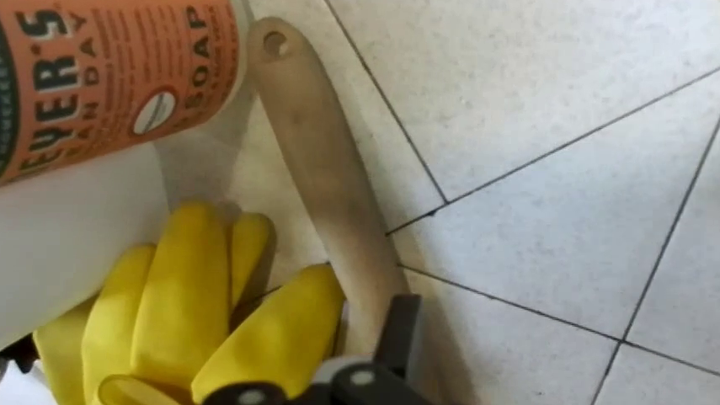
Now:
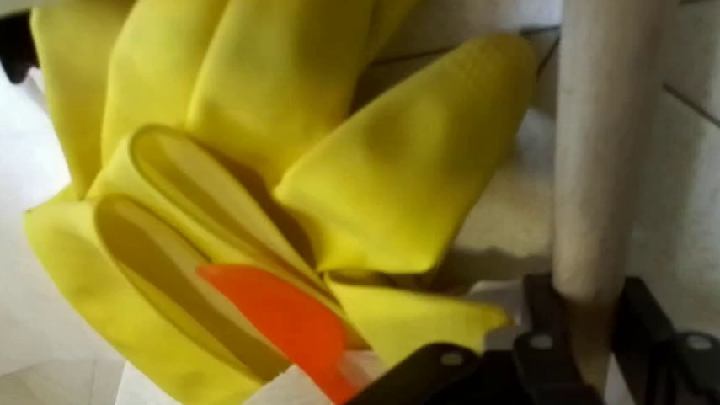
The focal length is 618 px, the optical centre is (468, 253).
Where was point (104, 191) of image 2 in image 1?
out of view
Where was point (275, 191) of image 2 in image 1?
[193, 398]
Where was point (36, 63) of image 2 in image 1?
[38, 357]
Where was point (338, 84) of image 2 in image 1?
[217, 324]
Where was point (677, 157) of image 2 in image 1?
[443, 309]
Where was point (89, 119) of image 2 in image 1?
[75, 383]
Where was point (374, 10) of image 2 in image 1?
[229, 277]
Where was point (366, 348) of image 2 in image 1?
out of view
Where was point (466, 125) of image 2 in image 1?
[296, 326]
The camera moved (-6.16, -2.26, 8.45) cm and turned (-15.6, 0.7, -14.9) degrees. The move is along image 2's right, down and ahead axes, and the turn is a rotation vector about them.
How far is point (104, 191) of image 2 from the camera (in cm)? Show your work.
In image 1: out of view, so can't triangulate
Depth by eye ≈ 17.1 cm
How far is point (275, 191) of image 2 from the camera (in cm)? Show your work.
In image 1: (193, 398)
Lens distortion: small
Corrected for the turn = (193, 398) rotated by (15.6, -0.7, 14.9) degrees = (181, 154)
Disparity in x = 181 - 275 = -94 px
Pixels from centre = 181 - 468 = -287 px
Depth = (focal length · move right - pixels from centre · move ahead) / disparity = (618 · (-6.16) - (-287) · 8.45) / (-94) = (-3806.88 - (-2425.15)) / (-94) = -1381.73 / (-94) = 14.7 cm
